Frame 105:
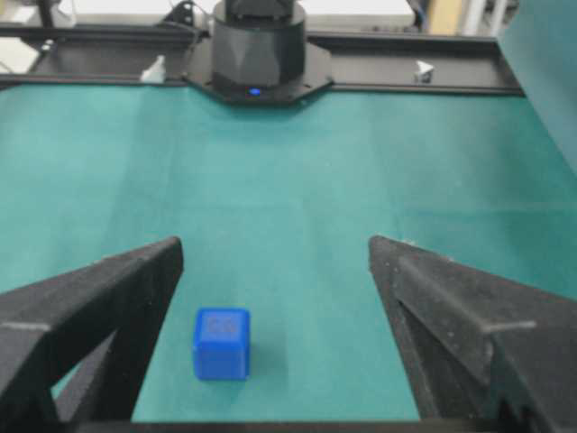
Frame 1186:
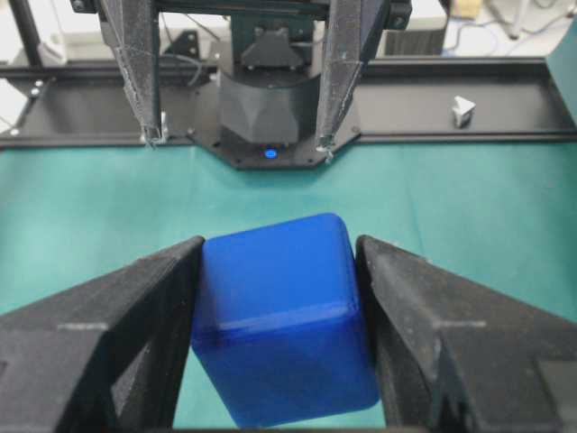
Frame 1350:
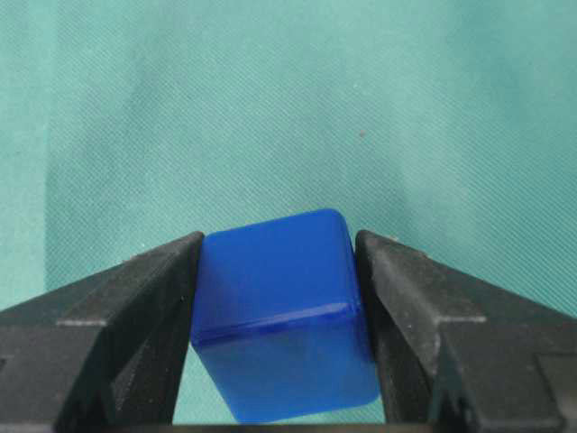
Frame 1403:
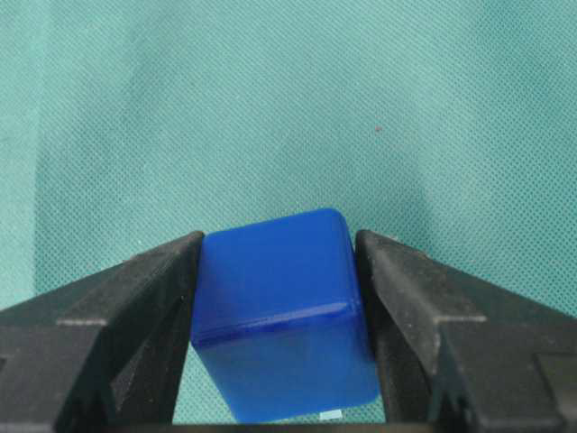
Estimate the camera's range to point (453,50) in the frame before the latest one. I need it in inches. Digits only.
9
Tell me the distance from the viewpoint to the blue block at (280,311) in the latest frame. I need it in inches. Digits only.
5
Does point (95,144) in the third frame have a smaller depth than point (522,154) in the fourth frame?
No
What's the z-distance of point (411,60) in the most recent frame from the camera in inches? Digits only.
8
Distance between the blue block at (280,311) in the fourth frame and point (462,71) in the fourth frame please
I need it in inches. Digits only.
5
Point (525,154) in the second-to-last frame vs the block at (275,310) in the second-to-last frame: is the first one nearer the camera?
No
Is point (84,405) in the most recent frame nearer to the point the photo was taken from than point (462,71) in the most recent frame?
Yes
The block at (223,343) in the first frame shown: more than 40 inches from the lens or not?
No
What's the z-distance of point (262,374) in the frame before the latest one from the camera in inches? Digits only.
5
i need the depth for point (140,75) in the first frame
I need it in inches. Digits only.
29
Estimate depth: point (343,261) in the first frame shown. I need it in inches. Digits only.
21
